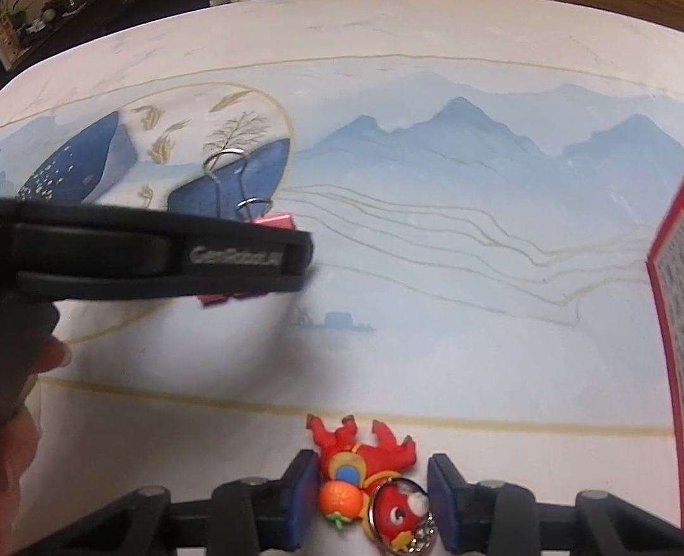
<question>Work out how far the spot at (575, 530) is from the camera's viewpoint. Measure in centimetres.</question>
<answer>about 7.6 centimetres</answer>
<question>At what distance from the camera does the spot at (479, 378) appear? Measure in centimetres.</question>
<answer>about 18.6 centimetres</answer>
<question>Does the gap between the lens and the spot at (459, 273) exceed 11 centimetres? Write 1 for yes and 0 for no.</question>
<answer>1</answer>
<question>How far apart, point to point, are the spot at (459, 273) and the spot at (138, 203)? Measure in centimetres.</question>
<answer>about 20.5 centimetres</answer>
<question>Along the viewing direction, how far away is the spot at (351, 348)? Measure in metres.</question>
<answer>about 0.202 metres</answer>
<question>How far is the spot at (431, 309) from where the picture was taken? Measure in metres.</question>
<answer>about 0.209 metres</answer>
